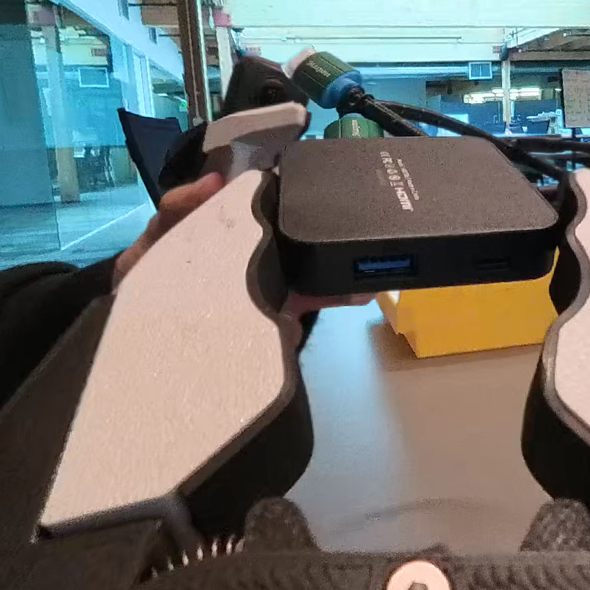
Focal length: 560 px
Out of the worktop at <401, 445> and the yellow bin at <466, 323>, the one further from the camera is the yellow bin.
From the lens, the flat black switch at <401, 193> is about 0.121 meters away.
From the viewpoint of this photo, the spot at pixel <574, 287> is 0.090 meters away.
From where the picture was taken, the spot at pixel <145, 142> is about 1.326 meters away.
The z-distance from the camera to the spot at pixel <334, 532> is 0.292 meters.
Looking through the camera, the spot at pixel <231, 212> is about 0.113 meters away.
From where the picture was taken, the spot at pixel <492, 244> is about 0.109 meters away.
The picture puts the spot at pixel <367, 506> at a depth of 0.306 meters.
